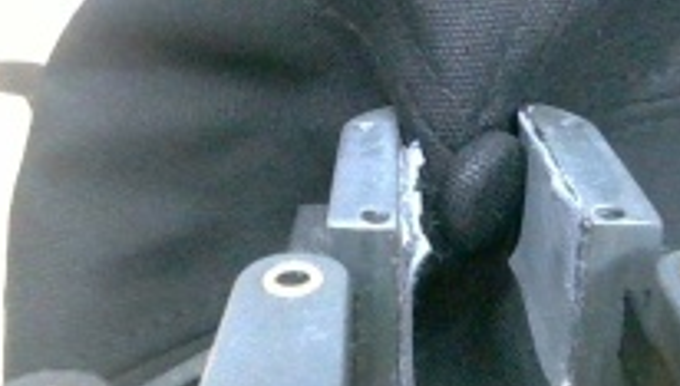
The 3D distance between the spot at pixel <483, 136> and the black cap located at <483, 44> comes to 14 millimeters.
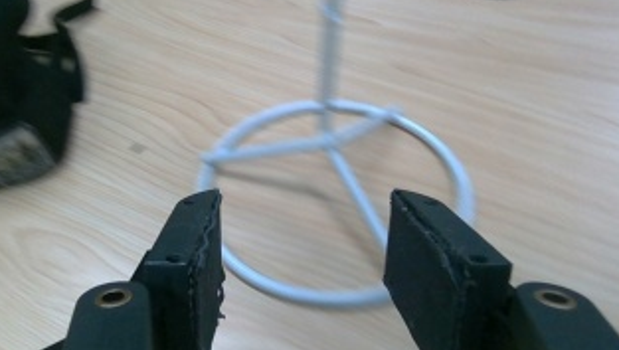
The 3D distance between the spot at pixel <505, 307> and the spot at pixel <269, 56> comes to 270 millimeters.
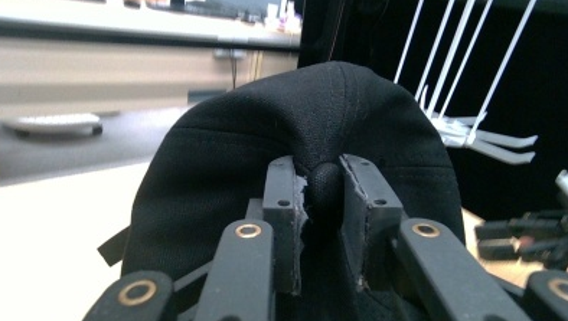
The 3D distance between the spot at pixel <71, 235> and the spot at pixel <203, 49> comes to 970 millimeters.
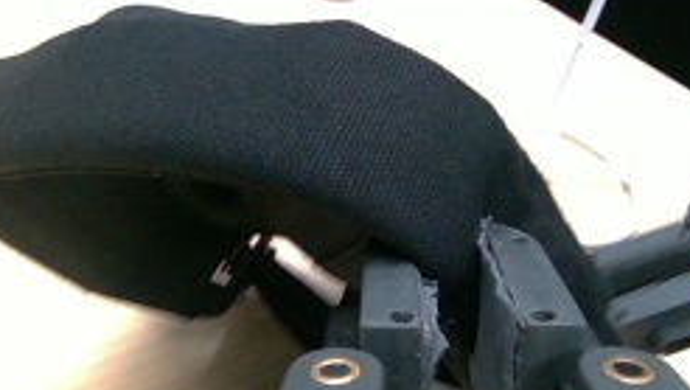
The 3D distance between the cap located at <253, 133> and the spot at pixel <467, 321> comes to 48 millimeters.
